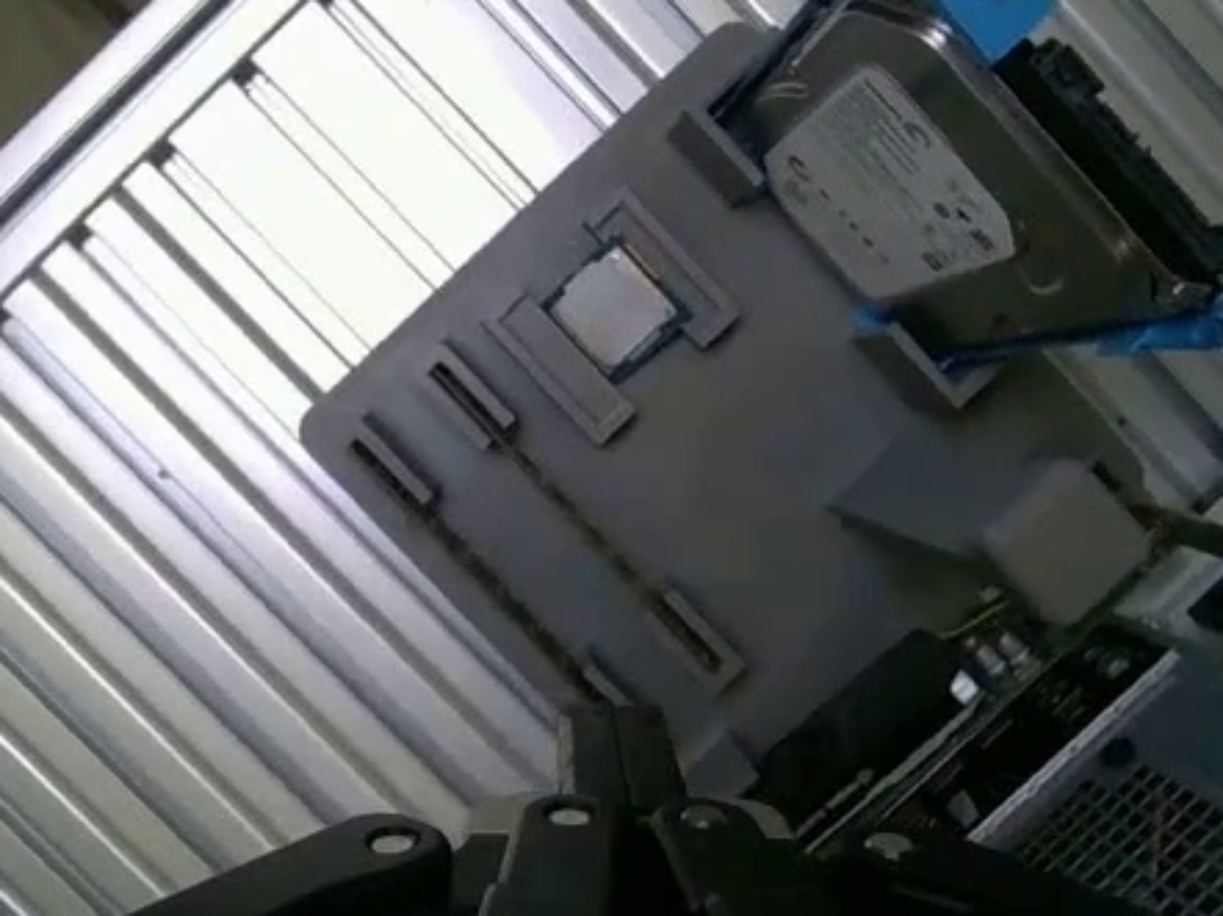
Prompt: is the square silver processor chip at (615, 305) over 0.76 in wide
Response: yes

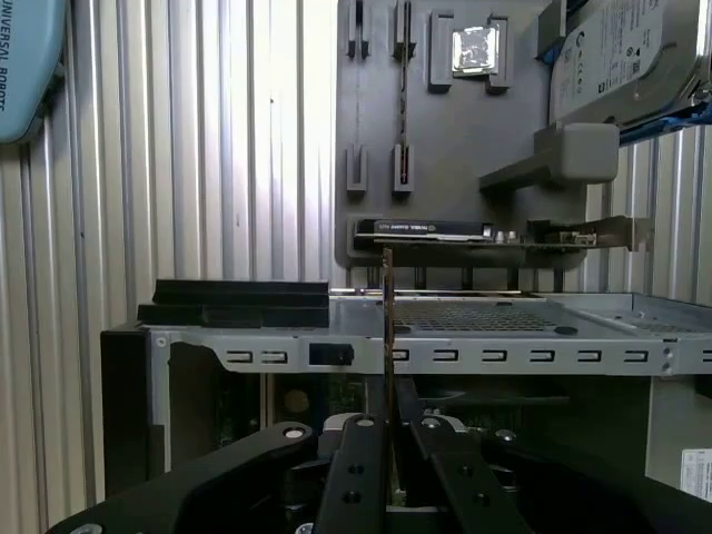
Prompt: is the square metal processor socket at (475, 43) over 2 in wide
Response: no

